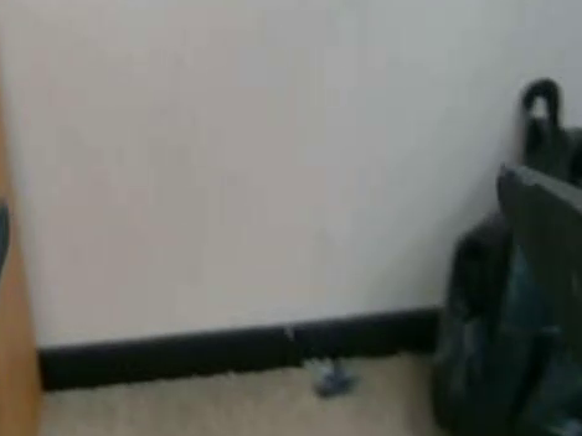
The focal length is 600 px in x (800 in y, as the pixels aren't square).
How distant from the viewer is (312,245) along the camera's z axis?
829 mm

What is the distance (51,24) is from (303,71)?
0.304 metres

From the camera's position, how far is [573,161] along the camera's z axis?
0.782 m

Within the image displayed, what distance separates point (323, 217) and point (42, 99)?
375mm

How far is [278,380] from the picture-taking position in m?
0.856

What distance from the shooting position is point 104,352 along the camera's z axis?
81.7 cm

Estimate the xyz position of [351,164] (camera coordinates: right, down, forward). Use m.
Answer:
(0.075, -0.053, 0.797)

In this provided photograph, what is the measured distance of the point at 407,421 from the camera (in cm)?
81.9

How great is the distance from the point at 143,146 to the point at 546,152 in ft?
1.632

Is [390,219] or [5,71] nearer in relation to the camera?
[5,71]

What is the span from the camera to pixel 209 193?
2.540ft

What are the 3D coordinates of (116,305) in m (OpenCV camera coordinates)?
(-0.237, 0.089, 0.804)

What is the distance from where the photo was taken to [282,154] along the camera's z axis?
0.774 m

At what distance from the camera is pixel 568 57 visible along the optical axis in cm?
80.1

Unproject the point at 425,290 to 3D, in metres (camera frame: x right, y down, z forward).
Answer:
(0.181, 0.074, 0.886)

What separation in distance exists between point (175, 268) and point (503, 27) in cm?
47.1

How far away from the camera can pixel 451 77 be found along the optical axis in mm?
781

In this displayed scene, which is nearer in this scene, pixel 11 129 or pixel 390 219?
pixel 11 129

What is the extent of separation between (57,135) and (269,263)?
0.999ft

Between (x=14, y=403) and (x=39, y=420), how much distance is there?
0.108 meters
